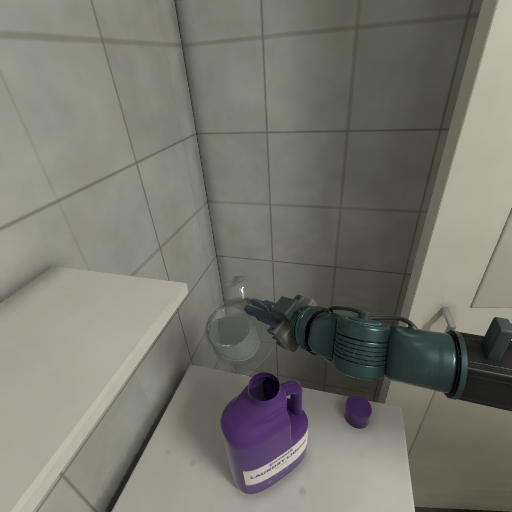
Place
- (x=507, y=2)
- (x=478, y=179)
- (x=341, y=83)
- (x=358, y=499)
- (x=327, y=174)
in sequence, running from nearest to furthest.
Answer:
(x=507, y=2), (x=478, y=179), (x=358, y=499), (x=341, y=83), (x=327, y=174)

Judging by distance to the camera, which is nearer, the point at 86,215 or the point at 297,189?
the point at 86,215

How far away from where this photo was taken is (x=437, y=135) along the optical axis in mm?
680

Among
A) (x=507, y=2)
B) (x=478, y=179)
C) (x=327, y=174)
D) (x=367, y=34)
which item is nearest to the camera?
(x=507, y=2)

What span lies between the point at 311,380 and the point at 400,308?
1.732 feet

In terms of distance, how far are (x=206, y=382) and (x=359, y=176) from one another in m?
0.67

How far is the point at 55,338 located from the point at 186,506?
1.550 ft

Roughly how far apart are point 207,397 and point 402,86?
85.4 centimetres

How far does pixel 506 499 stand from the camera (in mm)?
1124

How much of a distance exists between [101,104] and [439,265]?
68.4cm

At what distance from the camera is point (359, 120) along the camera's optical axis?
0.71 metres

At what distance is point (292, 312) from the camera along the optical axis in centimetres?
45.1

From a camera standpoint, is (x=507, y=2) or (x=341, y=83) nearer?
(x=507, y=2)

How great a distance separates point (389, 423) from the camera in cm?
67.7

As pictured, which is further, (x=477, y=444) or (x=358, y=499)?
(x=477, y=444)

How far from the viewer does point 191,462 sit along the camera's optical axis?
25.07 inches

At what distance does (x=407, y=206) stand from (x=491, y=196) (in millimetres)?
273

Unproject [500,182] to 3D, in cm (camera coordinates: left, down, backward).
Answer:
(-40.4, -12.2, -49.7)

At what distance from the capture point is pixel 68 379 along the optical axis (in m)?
0.27

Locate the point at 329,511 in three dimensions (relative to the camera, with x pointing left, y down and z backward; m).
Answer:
(-0.135, 0.470, -0.553)

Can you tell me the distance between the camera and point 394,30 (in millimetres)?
604

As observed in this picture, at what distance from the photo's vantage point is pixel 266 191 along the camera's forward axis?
86.5 cm

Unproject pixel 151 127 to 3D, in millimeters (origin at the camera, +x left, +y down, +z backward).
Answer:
(222, -273, -639)
